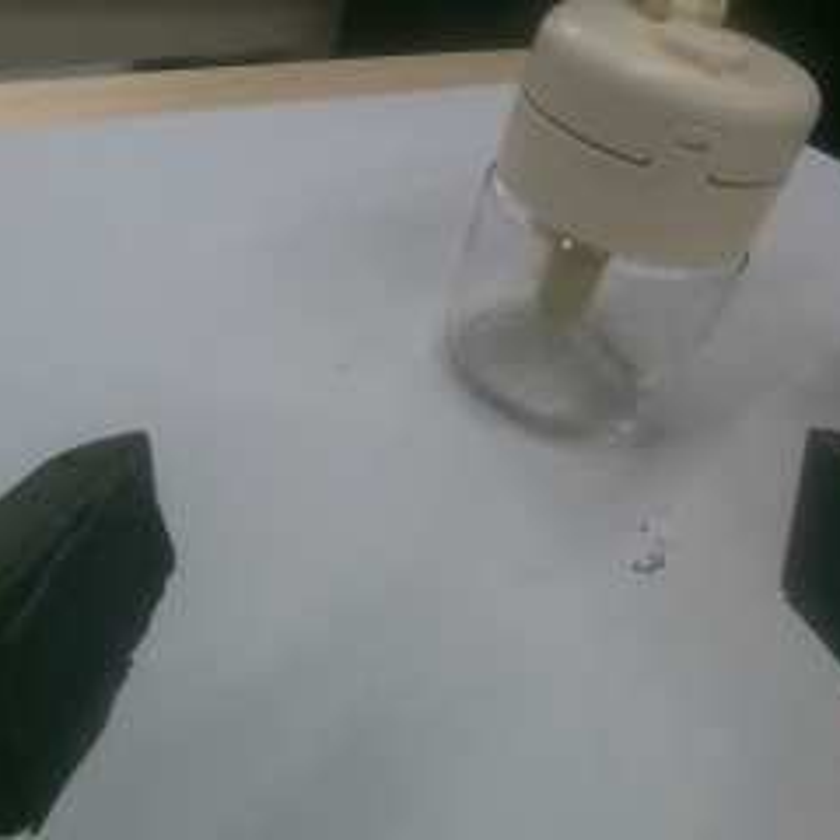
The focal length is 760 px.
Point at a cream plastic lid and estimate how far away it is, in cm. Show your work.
Pixel: (663, 110)
Edges: (526, 72), (780, 181)
Apparent span = √((780 - 526)² + (181 - 72)²) = 276 px
Real span ≈ 7.1 cm
Distance = focal length × real span / apparent span = 760 × 7.1 / 276 = 19.6 cm
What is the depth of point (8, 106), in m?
0.385
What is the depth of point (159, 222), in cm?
29.6
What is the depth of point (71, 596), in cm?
7.2
